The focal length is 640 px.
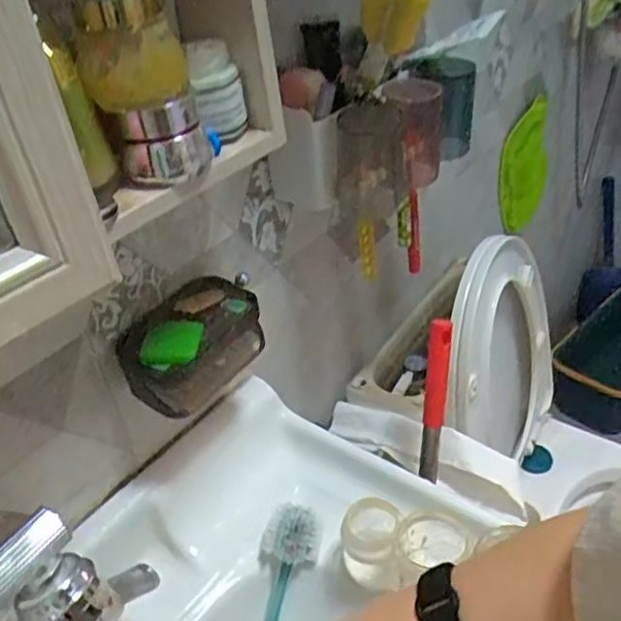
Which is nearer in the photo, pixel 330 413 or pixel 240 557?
pixel 240 557

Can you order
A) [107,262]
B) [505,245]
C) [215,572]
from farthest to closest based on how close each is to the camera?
[505,245] > [215,572] > [107,262]

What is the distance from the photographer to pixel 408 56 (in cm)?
69.4

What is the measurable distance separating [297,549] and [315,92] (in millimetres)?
458

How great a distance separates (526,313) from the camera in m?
1.062

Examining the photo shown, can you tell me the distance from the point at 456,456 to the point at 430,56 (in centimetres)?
47.5

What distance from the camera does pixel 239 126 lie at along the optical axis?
501 millimetres

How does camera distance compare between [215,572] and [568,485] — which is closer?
[215,572]

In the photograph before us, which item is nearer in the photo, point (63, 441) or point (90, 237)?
point (90, 237)

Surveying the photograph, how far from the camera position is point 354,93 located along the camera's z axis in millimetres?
676

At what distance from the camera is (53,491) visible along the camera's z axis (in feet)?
1.929

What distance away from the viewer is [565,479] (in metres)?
1.211

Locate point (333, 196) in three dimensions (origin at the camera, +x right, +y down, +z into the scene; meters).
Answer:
(0.024, -0.122, 0.682)

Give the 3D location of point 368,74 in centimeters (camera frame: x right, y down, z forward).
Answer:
(5.8, -23.8, 64.2)

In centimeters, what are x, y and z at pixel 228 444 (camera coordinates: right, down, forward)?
(-9.5, 15.5, 73.6)

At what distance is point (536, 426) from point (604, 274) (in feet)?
4.325

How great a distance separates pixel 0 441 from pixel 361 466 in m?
0.369

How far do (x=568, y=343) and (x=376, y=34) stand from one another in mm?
2143

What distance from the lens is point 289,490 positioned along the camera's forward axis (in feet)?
2.401

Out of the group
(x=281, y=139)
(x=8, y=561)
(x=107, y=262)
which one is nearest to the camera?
(x=8, y=561)

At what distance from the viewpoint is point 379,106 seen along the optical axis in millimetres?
664

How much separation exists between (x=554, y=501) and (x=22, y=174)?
3.786 feet

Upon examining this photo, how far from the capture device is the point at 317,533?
2.173ft
